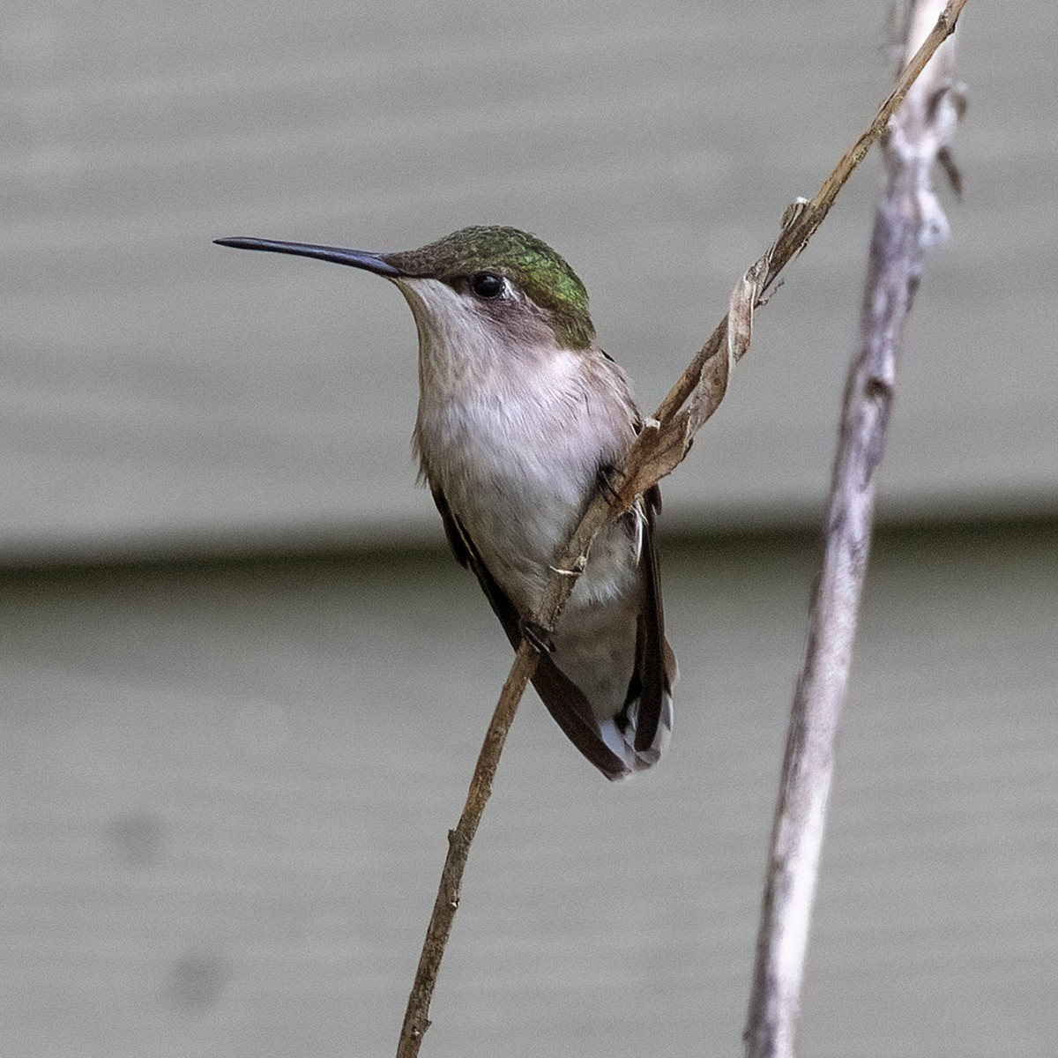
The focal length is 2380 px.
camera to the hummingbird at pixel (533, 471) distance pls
The depth is 223 millimeters.
